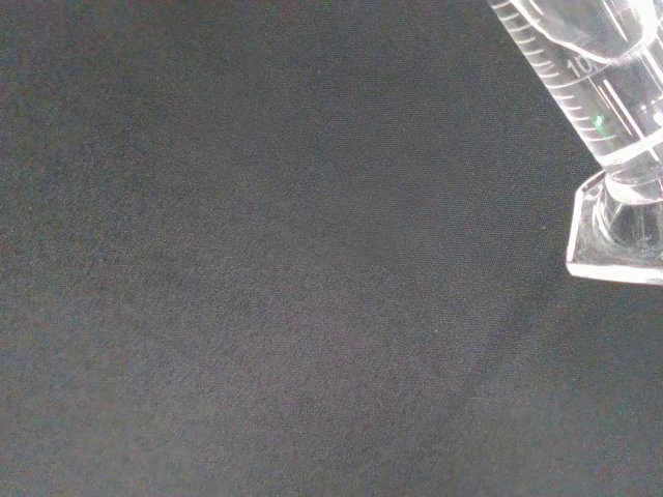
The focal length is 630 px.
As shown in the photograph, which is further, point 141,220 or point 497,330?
point 497,330

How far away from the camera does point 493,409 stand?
0.30 metres

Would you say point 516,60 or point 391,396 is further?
point 391,396

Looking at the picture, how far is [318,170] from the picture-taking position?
0.888 ft

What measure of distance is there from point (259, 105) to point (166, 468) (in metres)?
0.17

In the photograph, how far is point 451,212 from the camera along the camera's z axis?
0.28 meters

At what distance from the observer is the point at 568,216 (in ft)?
0.93

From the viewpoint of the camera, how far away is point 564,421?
30.3 centimetres

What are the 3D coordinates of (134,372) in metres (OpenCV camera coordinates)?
(-0.088, 0.054, 0.281)

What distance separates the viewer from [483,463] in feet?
0.99

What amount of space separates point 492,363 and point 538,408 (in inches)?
1.27

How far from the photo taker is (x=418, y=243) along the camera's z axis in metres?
0.28

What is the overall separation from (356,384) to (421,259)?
6.5 centimetres

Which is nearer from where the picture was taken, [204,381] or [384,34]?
[384,34]

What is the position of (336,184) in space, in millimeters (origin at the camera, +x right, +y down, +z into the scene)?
(1, -28, 272)

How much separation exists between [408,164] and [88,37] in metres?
0.14

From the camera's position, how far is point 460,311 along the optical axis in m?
0.29

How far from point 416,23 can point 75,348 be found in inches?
7.90

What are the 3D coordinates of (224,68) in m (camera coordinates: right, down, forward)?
(-0.045, -0.074, 0.260)

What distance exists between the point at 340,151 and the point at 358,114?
0.02m

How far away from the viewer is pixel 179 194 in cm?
26.8
